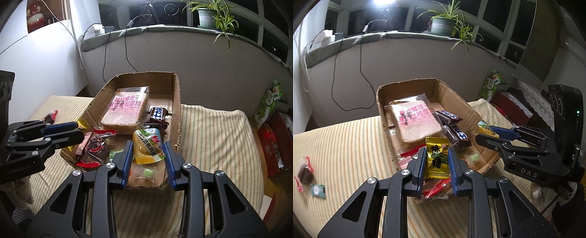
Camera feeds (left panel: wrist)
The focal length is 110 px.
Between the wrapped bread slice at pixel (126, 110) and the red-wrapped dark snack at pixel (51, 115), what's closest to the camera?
The wrapped bread slice.
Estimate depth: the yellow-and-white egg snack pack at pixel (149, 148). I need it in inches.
Approx. 4.3 in.
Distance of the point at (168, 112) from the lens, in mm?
Approx. 251 mm.
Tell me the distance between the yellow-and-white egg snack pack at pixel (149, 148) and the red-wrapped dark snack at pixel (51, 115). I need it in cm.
Approx. 35.6 cm.
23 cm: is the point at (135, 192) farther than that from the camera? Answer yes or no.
No.
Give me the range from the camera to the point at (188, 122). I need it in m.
Approx. 0.233 m.
